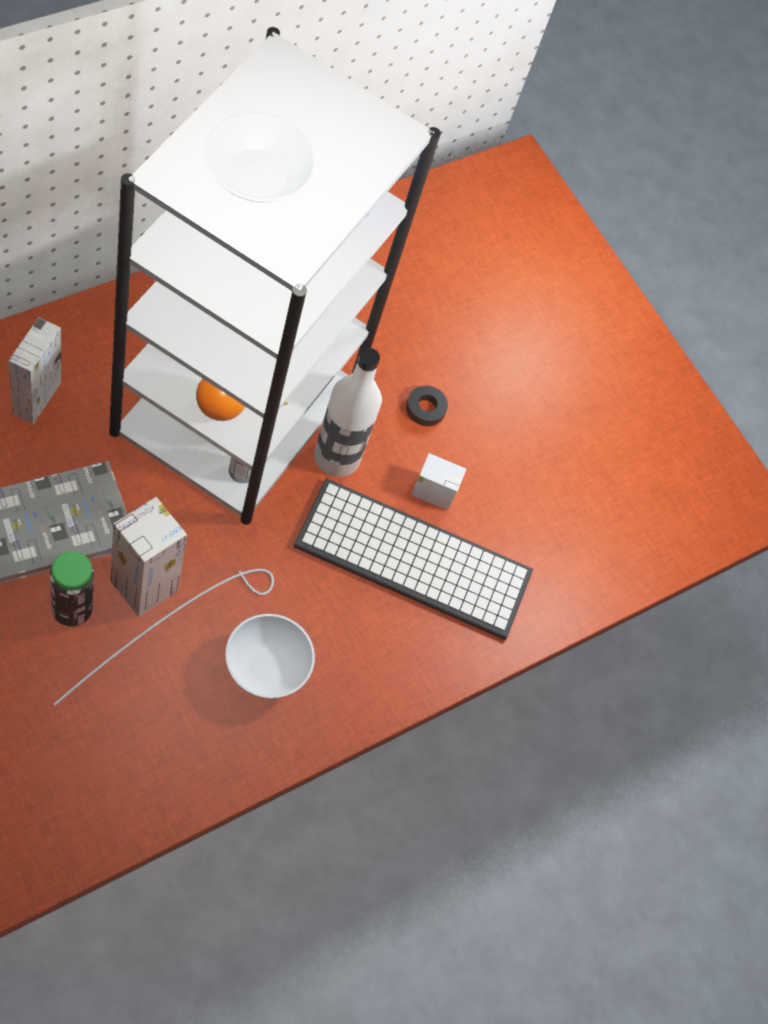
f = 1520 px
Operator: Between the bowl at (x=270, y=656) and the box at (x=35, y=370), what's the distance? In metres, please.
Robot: distance from the bowl at (x=270, y=656) to the box at (x=35, y=370) is roughly 0.55m
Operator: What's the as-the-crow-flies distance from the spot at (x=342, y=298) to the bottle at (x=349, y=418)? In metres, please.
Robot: The 3D distance between the spot at (x=342, y=298) and the bottle at (x=349, y=418) comes to 0.18m.
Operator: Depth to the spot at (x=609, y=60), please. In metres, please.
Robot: The image puts the spot at (x=609, y=60) at a depth of 3.79m.
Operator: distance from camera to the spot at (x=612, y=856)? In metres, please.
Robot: The estimated depth of the spot at (x=612, y=856) from the camera is 2.88m.
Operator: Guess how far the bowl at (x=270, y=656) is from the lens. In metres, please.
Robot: As far as I can tell, the bowl at (x=270, y=656) is 2.26m from the camera.
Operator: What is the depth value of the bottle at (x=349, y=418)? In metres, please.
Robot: The bottle at (x=349, y=418) appears at a camera distance of 2.26m.
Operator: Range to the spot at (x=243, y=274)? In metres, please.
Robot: The distance from the camera to the spot at (x=243, y=274) is 1.99m.
